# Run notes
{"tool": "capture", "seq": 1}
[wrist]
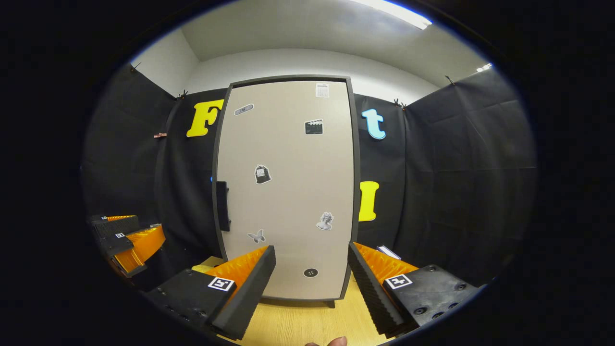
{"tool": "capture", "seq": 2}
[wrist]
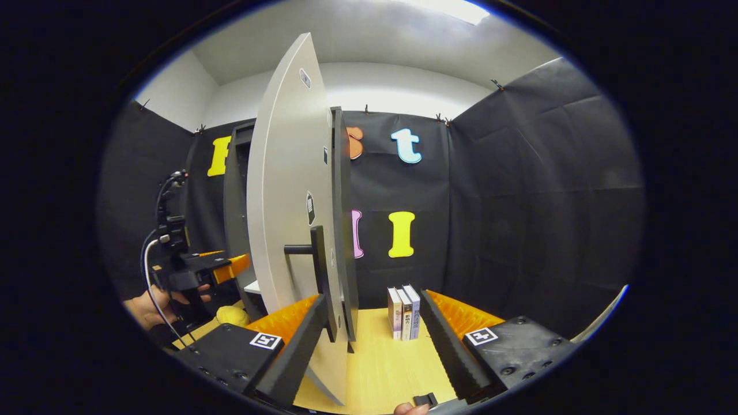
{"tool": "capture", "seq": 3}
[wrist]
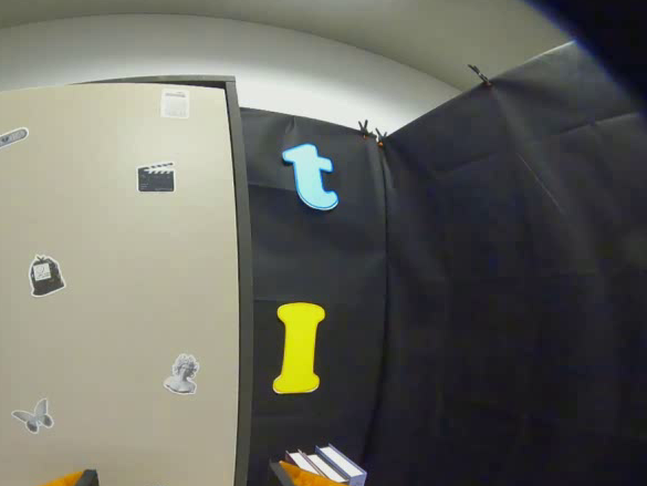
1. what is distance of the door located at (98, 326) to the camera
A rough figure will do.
27 cm
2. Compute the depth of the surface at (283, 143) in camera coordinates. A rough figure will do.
113 cm
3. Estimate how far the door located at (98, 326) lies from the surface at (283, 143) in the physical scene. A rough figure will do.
97 cm
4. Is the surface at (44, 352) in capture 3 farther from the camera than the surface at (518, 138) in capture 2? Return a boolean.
false
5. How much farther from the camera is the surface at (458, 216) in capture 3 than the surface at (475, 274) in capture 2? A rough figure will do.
19 cm
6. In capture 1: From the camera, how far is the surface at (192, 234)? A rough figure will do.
71 cm
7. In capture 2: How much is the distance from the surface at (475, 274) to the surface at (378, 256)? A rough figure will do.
54 cm
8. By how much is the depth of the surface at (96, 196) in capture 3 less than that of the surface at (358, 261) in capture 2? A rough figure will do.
68 cm
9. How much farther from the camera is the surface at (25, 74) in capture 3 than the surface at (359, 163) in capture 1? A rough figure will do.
43 cm
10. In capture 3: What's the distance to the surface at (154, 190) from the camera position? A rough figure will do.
34 cm
